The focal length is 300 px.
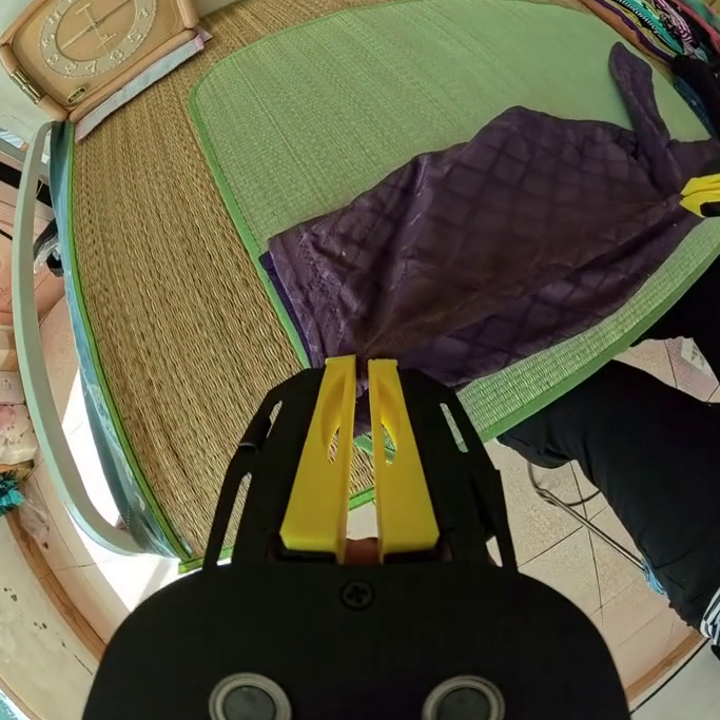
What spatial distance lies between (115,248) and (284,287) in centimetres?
30.4

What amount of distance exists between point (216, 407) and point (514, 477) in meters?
0.998

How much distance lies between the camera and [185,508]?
30.9cm

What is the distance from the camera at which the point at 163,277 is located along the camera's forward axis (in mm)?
333

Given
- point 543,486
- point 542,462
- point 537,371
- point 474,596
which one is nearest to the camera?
point 474,596

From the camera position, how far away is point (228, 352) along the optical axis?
32.3cm

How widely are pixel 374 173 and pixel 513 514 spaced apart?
3.681 feet

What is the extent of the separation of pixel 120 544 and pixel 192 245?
1.342 ft

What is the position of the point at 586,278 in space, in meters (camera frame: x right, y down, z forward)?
(0.265, -0.097, 0.280)

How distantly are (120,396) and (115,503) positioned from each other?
155 mm

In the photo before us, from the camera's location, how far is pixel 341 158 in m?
0.320

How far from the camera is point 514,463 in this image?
0.915 m

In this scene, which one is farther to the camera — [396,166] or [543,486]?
[543,486]

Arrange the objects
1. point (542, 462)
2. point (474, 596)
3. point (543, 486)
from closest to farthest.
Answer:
point (474, 596)
point (542, 462)
point (543, 486)

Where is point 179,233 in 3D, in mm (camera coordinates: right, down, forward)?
(-240, -171, 334)

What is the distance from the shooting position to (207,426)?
319 mm

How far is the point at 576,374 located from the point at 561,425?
78 mm

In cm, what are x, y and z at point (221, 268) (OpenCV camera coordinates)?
(-16.7, -11.2, 32.9)

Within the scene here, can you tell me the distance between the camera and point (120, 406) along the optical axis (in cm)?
32.3

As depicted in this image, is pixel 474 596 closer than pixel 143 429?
Yes

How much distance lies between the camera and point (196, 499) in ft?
1.019

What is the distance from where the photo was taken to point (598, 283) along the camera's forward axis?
0.278 m
